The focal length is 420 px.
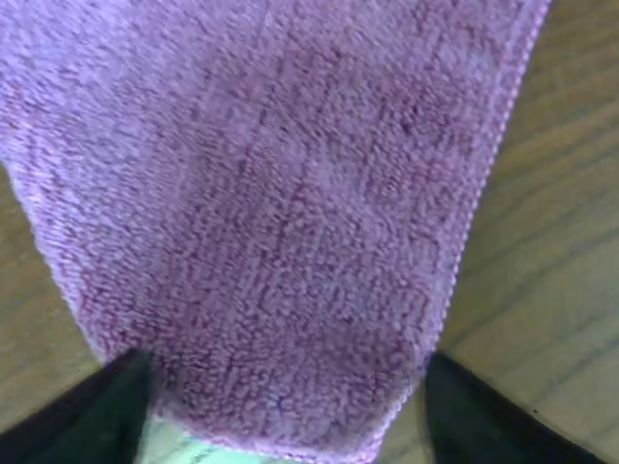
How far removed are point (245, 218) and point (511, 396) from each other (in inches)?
3.24

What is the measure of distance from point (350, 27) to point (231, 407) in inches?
3.70

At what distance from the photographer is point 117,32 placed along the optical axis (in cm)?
9.4

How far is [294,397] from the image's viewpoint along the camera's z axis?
0.319 ft

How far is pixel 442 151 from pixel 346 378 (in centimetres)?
5.8

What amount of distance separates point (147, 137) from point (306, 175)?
3.9 centimetres

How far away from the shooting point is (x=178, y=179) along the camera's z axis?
0.318 ft

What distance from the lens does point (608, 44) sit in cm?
11.1

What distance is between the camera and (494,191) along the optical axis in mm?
111

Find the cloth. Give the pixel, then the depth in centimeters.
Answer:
(261, 205), 9.8 centimeters

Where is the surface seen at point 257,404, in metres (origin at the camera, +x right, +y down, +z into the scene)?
(-0.012, 0.040, 0.096)

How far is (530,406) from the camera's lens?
0.111 meters

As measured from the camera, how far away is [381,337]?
0.099 m

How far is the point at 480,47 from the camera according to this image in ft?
0.344

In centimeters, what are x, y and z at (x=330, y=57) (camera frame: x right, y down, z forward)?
(0.5, -4.2, 10.0)
